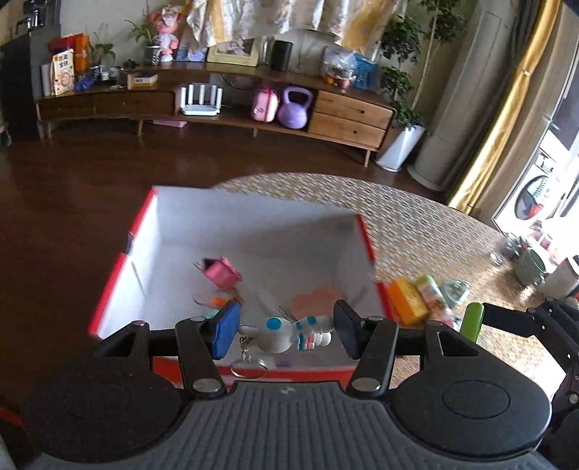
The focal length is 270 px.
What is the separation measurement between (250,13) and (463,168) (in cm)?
173.1

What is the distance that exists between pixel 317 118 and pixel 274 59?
500 mm

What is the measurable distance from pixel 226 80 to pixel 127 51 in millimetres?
790

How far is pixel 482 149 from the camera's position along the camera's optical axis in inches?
53.34

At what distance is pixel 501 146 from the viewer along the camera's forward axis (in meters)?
1.312

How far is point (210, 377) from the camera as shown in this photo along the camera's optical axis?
6.5 cm

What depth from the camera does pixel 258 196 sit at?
0.338 m

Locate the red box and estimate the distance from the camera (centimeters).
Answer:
[119, 269], 22.6 centimeters

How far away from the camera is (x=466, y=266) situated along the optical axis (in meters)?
0.511

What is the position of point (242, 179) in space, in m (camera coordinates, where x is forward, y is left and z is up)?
(0.547, 0.092, 0.126)

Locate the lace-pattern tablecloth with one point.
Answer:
[434, 231]

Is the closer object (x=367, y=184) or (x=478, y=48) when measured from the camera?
(x=367, y=184)

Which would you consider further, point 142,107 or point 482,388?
point 142,107

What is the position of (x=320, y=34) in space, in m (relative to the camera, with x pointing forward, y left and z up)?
(1.402, -0.224, 1.362)

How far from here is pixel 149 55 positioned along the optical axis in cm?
121.6

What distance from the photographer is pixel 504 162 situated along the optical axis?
1362 mm

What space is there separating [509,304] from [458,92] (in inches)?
62.94

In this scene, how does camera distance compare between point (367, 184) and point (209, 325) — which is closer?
point (209, 325)

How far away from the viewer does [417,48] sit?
4.055 ft
